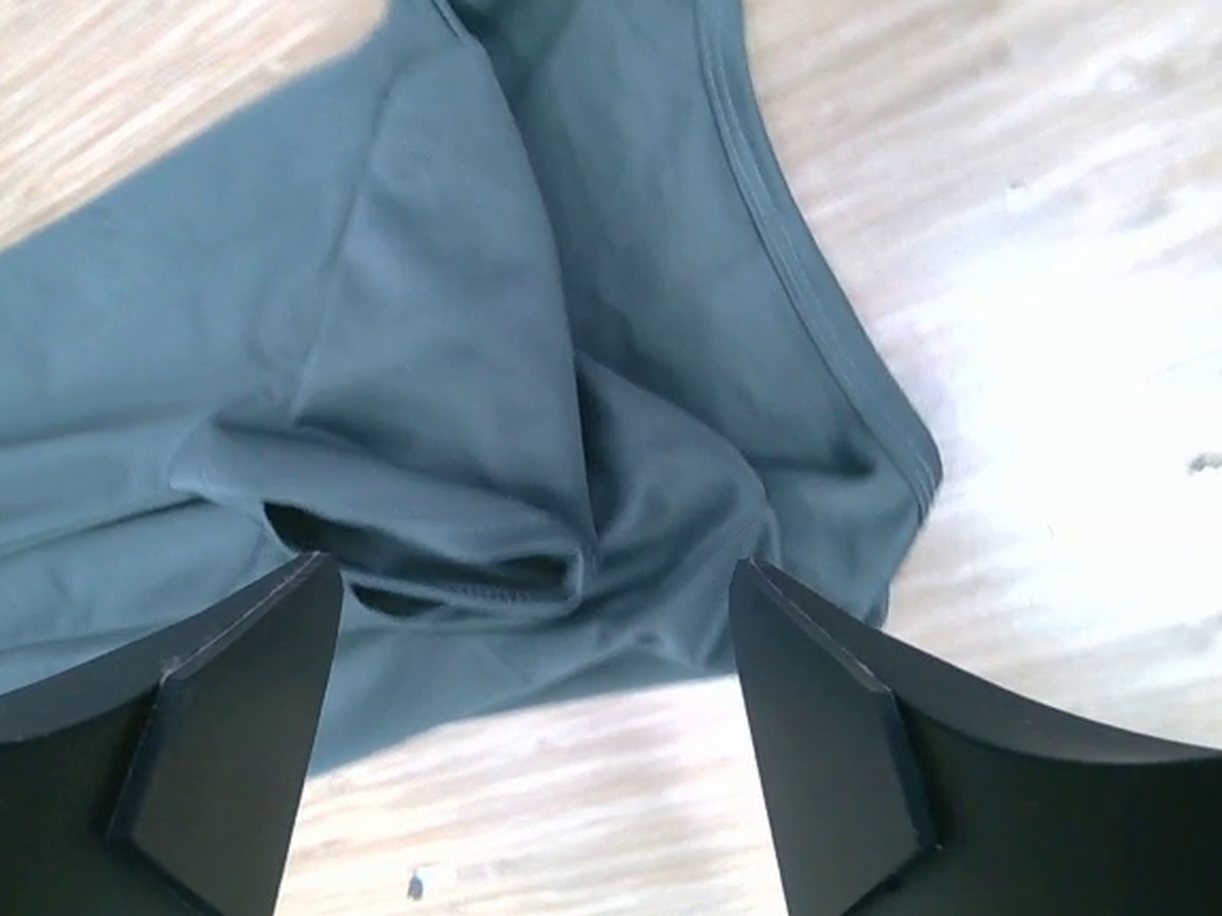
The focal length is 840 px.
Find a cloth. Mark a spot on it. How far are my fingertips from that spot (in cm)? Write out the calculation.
Where the fingertips would meet: at (529, 577), depth: about 14.9 cm
Cloth: at (479, 319), depth: about 24.2 cm
Ahead = object depth - fingertip depth = 24.2 - 14.9 = 9.3 cm
Right of the fingertips: about -1.6 cm
Down from the fingertips: about -6.4 cm
Straight-line distance = sqrt(ahead^2 + right^2 + down^2) = sqrt(9.3^2 + (-1.6)^2 + (-6.4)^2) = 11.4 cm
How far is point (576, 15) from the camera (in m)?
0.232
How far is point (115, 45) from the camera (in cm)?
27.5
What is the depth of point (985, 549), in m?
0.230
